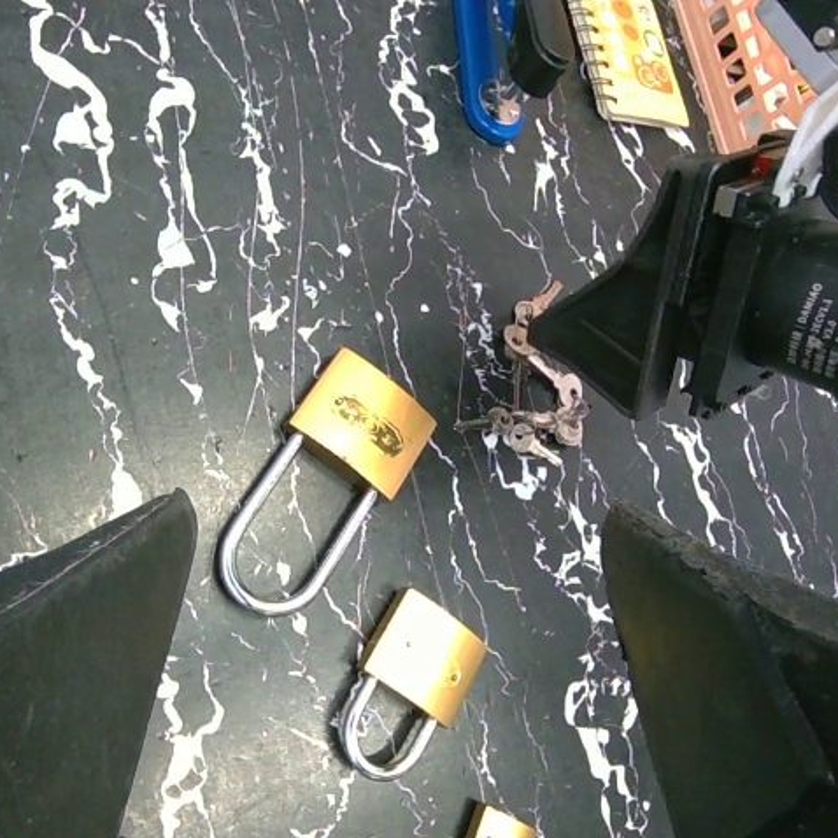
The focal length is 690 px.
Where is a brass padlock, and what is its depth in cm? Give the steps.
Pixel: (356, 419)
Edges: (241, 602), (393, 384)
Span in pixels = √((393 − 241)² + (602 − 384)²) = 266 px
Physical span ≈ 11.2 cm
Distance from the camera = focal length × physical span / span in pixels = 690 × 11.2 / 266 = 29.1 cm
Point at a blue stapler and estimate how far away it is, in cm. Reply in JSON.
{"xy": [512, 42], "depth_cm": 35.5}
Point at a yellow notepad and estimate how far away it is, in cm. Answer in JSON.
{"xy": [621, 42], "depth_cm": 45.1}
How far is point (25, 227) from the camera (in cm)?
26.5
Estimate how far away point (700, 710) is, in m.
0.097
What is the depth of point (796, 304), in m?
0.231
